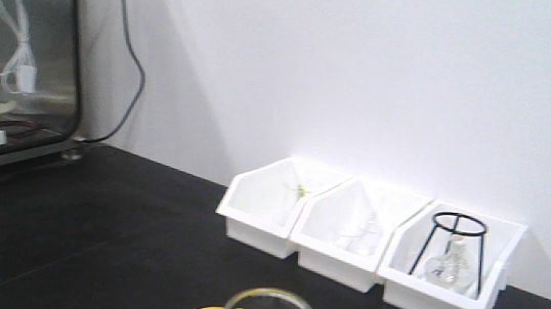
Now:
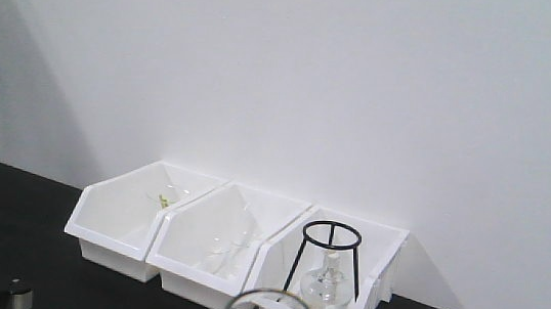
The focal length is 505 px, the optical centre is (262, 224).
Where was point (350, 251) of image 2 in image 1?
[478, 238]
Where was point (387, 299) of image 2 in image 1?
[503, 288]
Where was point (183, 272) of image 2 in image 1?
[323, 249]
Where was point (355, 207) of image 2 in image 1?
[475, 203]
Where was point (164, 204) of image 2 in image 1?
[301, 192]
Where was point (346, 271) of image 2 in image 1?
[469, 258]
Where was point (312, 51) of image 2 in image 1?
[446, 63]
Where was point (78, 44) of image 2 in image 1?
[226, 55]
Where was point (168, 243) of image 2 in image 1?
[308, 224]
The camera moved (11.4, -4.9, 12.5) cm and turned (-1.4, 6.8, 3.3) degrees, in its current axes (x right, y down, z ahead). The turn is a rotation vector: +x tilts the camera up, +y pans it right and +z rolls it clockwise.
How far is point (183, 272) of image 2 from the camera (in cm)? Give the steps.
Match in image 1: (323, 249)
Lens distortion: small
With the camera's turn undone = (323, 249) rotated by (1.4, -6.8, -3.3) degrees = (264, 235)
Disparity in x = 264 − 183 = 81 px
Pixels from centre = 264 − 262 = 2 px
Depth = (focal length × move right − pixels from centre × move ahead) ÷ disparity = (505 × 11.4 − 2 × 12.5) ÷ 81 = (5757 − 25) ÷ 81 = 5732 ÷ 81 = 70.8 cm
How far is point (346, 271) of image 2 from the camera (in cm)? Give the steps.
Match in image 1: (469, 258)
Lens distortion: small
With the camera's turn undone = (469, 258) rotated by (1.4, -6.8, -3.3) degrees = (403, 235)
Disparity in x = 403 − 346 = 57 px
Pixels from centre = 403 − 262 = 141 px
Depth = (focal length × move right − pixels from centre × move ahead) ÷ disparity = (505 × 11.4 − 141 × 12.5) ÷ 57 = (5757 − 1762.5) ÷ 57 = 3994.5 ÷ 57 = 70.1 cm
